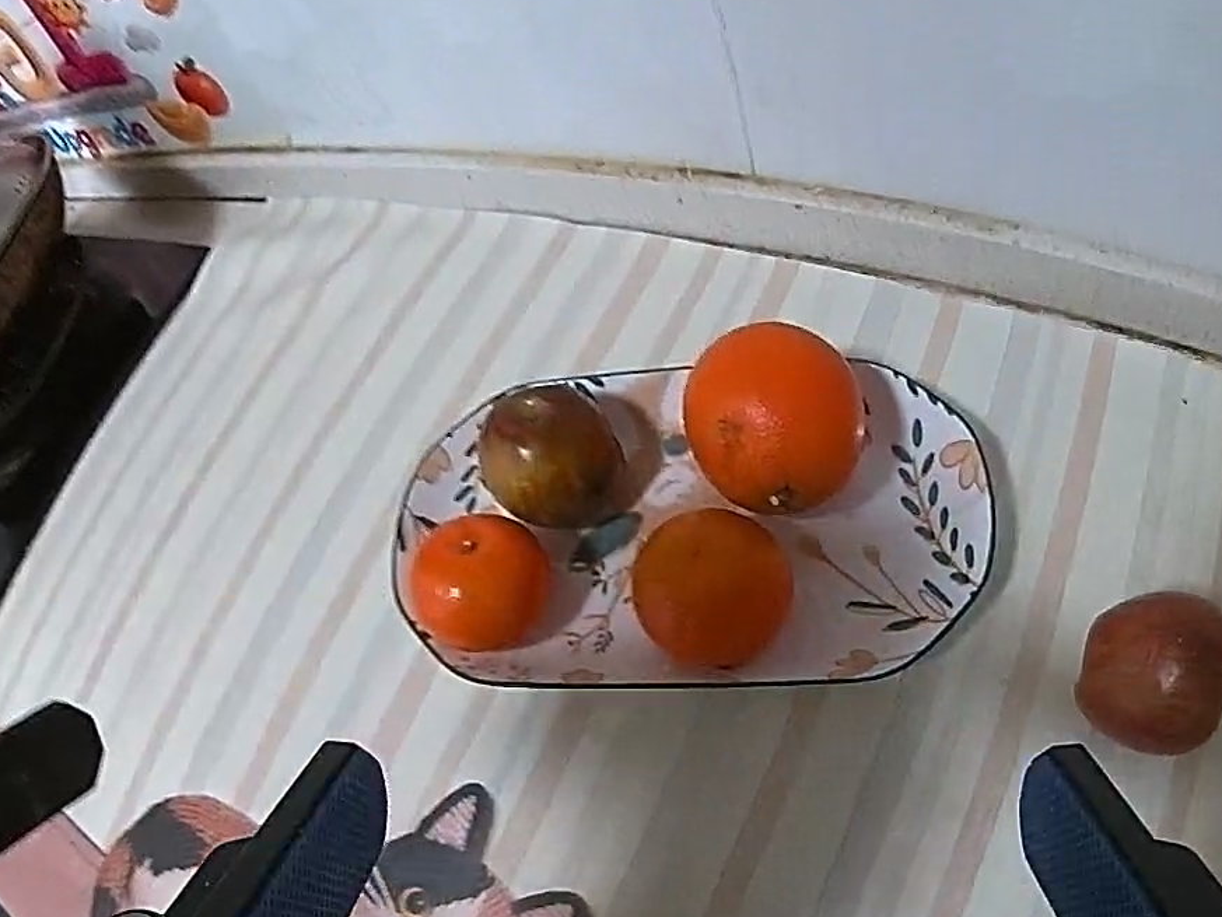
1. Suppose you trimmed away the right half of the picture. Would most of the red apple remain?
No
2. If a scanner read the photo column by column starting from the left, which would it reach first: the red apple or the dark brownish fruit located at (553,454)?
The dark brownish fruit
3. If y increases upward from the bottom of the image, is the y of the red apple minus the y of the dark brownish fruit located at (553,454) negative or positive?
Negative
